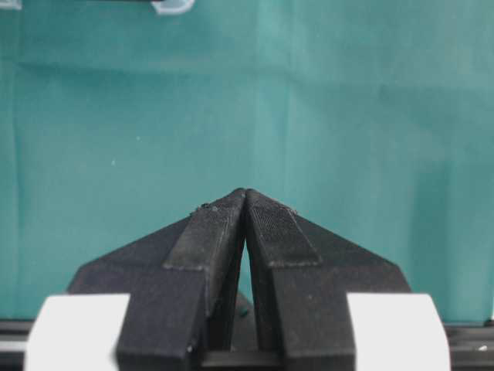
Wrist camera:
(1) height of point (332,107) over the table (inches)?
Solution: About 0.0 inches
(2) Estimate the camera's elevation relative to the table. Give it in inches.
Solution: About 18.0 inches
